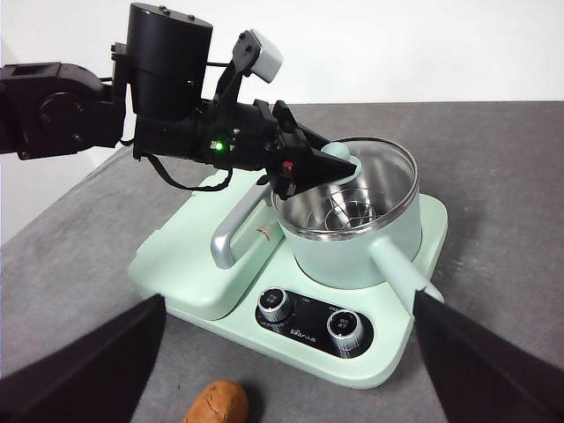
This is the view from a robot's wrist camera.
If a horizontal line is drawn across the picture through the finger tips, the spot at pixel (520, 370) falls below it.
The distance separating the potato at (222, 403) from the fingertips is 31.6 centimeters.
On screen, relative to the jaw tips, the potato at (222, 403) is lower.
